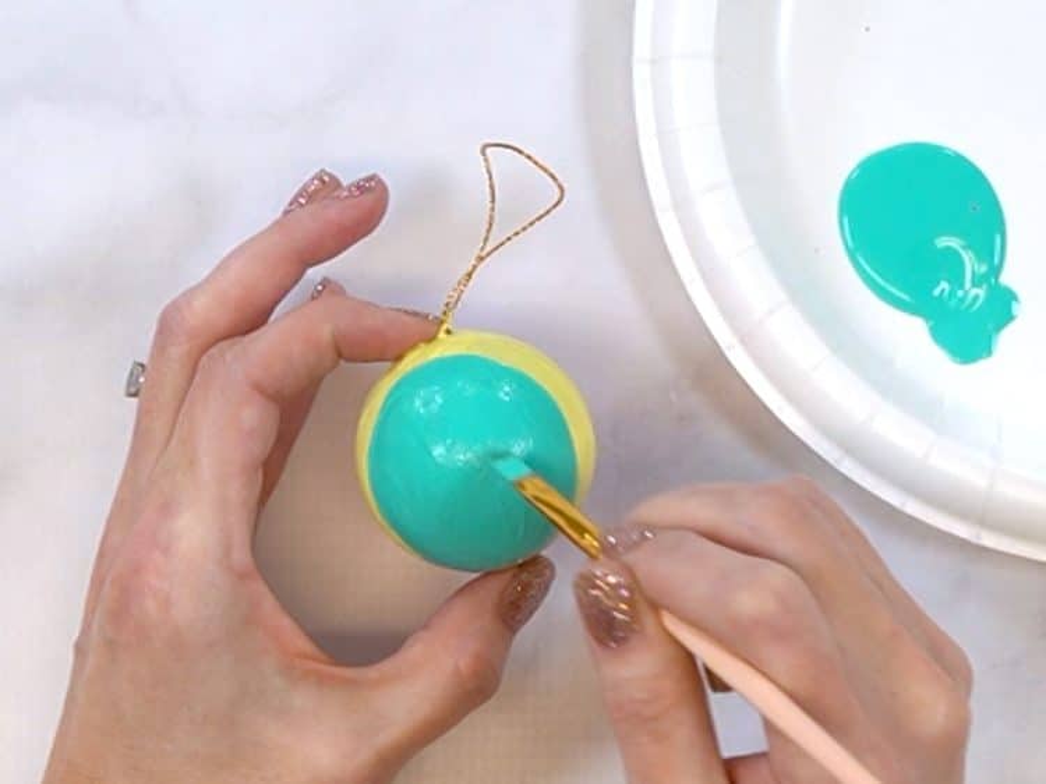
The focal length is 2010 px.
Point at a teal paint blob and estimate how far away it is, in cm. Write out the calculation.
Pixel: (930, 243)
Edge pixels: (880, 151), (989, 355)
Span in the image = sqrt((989 - 880)^2 + (355 - 151)^2) = 231 px
Physical span: about 4.5 cm
Depth = focal length * physical span / span in the image = 2010 * 4.5 / 231 = 39.2 cm
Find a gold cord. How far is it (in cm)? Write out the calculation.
Pixel: (490, 225)
Edge pixels: (441, 334), (532, 155)
Span in the image = sqrt((532 - 441)^2 + (334 - 155)^2) = 201 px
Physical span: about 3.9 cm
Depth = focal length * physical span / span in the image = 2010 * 3.9 / 201 = 39.0 cm
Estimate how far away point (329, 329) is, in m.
0.358
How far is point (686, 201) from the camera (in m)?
0.379
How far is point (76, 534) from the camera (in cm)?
39.4
